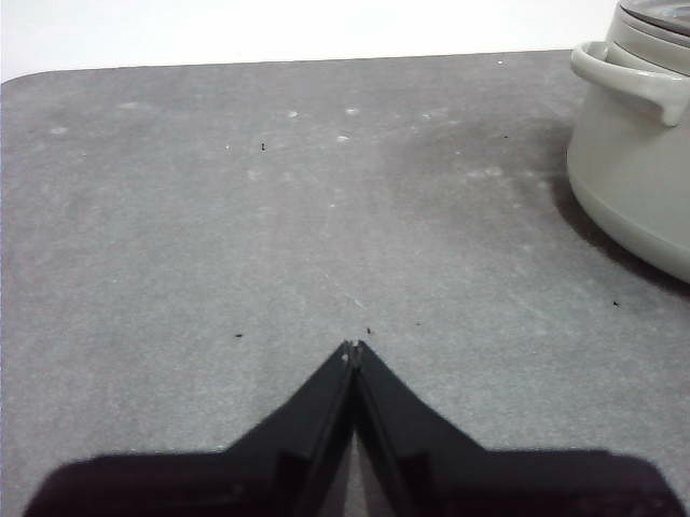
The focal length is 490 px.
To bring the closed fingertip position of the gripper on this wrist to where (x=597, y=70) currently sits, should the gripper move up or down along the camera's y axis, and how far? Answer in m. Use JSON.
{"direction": "up", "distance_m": 0.129}

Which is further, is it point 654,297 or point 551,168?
point 551,168

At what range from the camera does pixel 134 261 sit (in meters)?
0.326

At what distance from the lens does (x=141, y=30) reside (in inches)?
25.72

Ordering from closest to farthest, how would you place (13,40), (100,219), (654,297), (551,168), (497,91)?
1. (654,297)
2. (100,219)
3. (551,168)
4. (497,91)
5. (13,40)

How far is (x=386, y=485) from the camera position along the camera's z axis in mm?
81

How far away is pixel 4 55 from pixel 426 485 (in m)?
0.813

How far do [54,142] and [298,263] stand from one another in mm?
315

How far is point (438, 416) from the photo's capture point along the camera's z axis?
90 millimetres

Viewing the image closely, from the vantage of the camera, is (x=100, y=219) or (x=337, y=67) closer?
(x=100, y=219)

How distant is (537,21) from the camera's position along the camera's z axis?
703mm

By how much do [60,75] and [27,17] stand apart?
80 mm

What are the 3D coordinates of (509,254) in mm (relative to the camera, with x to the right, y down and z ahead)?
(105, -3, 329)

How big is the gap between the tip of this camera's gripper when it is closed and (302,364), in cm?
13.8

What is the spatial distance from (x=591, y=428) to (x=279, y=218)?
24.1 centimetres

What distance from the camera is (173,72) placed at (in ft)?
2.143

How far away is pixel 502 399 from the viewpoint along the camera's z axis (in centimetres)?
23.8

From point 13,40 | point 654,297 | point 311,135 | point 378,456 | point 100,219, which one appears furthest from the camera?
point 13,40

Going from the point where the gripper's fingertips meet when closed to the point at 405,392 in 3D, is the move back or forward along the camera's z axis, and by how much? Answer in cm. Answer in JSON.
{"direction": "back", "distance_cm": 2.4}

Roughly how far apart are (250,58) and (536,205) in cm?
48.7

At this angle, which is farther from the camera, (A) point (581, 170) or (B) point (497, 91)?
(B) point (497, 91)

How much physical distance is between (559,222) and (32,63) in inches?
27.40

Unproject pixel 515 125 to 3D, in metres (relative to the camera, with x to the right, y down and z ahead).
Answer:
(0.166, -0.136, 0.500)

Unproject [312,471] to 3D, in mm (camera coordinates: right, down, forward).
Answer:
(-6, 32, 74)

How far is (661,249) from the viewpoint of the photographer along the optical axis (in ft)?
0.922

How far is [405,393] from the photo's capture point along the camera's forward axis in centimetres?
9.9

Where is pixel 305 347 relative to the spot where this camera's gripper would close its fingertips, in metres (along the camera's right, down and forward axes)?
(-0.027, 0.018, 0.142)
